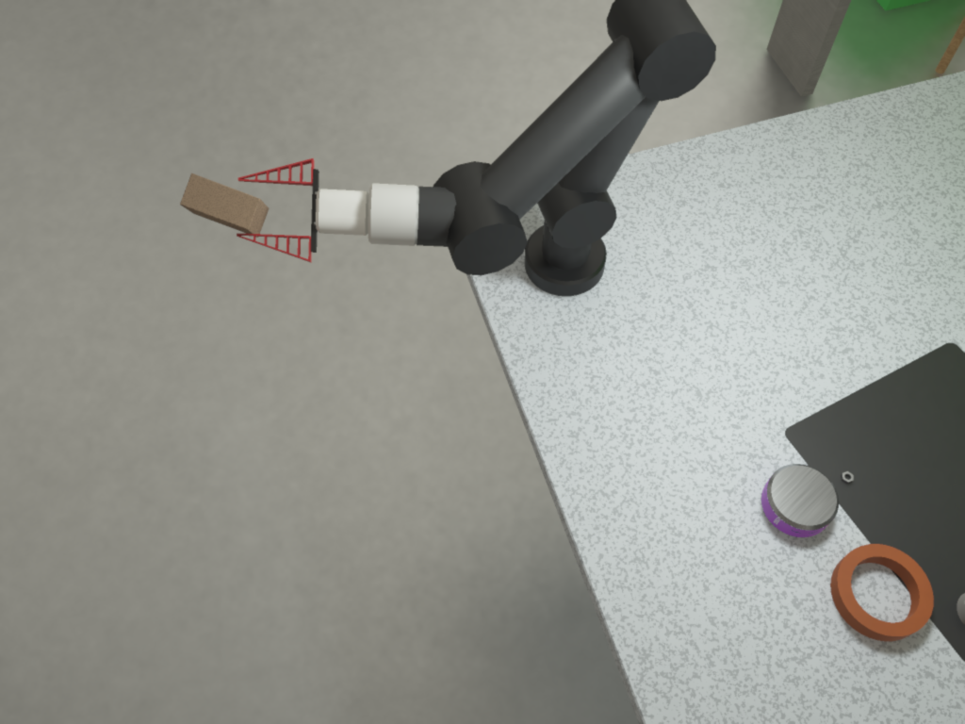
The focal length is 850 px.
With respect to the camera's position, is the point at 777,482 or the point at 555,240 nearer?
the point at 777,482

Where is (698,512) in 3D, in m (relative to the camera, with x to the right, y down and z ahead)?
(0.267, 0.185, 1.049)

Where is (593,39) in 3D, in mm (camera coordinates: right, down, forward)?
(358, -1043, 2752)

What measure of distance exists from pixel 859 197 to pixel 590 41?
165.2cm

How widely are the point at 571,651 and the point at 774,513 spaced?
0.88m

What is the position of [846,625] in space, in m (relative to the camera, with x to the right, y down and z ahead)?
(0.418, 0.302, 0.977)

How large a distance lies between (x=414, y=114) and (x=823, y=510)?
1.93 meters

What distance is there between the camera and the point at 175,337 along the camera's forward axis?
2.18m

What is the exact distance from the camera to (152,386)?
6.910 feet

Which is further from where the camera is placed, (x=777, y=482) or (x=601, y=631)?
(x=601, y=631)

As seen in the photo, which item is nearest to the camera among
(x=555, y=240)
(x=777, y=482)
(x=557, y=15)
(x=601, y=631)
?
(x=777, y=482)

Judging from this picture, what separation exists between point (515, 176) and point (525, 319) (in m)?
0.29

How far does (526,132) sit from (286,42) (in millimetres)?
2082

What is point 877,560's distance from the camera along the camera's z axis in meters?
1.00

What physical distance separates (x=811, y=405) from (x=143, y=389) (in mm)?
1604

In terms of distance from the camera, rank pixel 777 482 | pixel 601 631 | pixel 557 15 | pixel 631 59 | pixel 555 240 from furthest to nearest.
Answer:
pixel 557 15
pixel 601 631
pixel 555 240
pixel 777 482
pixel 631 59

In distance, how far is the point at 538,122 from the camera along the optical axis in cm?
94.6

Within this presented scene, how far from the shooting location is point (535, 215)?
129.6 cm

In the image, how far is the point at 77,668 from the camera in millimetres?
1764

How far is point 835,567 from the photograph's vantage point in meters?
1.01

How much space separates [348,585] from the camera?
1847 mm

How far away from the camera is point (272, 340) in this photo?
85.51 inches
